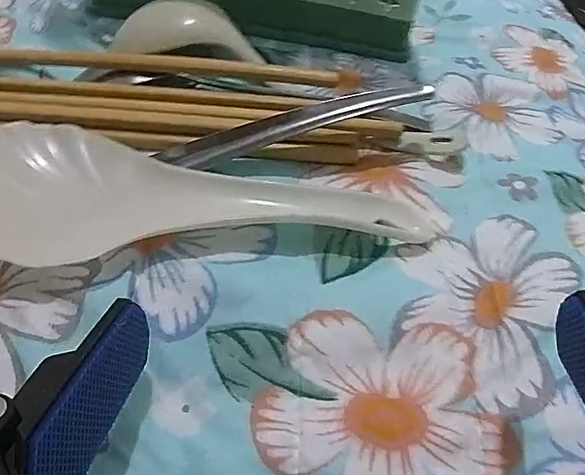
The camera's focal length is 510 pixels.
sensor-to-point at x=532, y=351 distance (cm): 14.3
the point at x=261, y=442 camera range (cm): 12.1
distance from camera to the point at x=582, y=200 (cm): 18.8
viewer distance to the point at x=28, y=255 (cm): 13.0
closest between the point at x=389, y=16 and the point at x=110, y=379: point at x=110, y=379
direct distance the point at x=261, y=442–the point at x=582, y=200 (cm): 16.0
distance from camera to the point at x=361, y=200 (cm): 17.2
